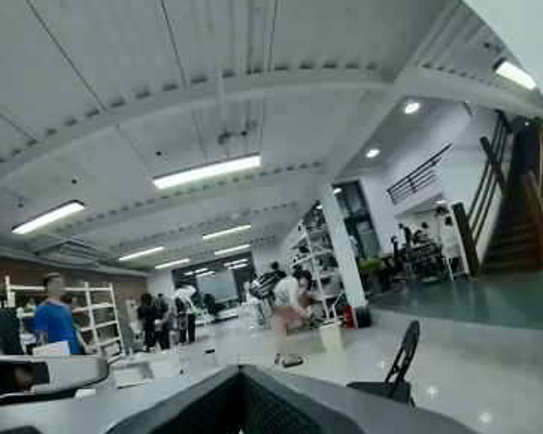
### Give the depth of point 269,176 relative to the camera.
3780 mm

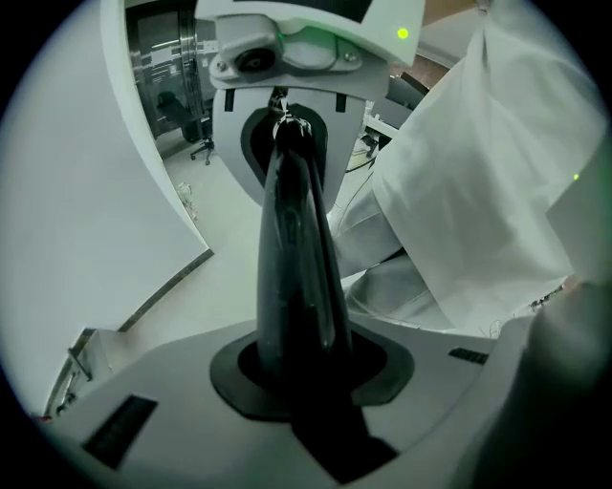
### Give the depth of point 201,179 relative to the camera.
1409 mm

